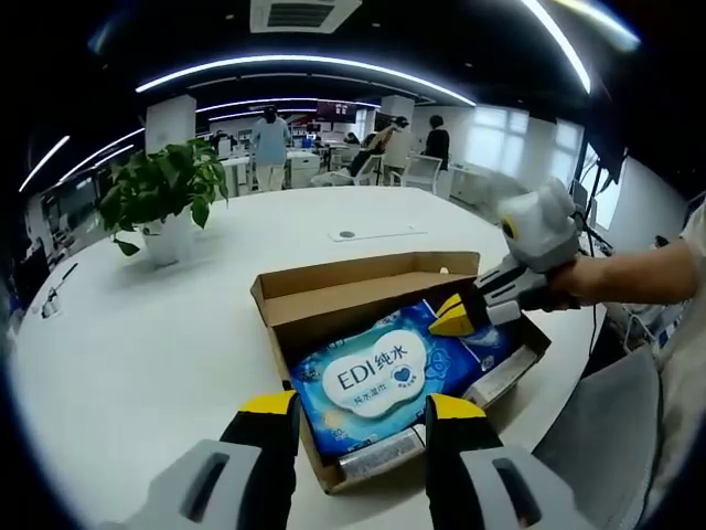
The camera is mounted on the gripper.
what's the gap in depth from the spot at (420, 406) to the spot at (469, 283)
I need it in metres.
About 0.111m.
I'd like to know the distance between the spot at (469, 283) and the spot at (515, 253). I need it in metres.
About 0.118m.
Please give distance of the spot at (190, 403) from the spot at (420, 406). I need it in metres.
About 0.268m.
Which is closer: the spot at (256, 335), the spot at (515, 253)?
The spot at (515, 253).
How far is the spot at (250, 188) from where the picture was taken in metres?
About 2.561m.
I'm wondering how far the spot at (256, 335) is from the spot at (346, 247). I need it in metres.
About 0.308m.
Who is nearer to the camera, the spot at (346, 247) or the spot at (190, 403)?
The spot at (190, 403).
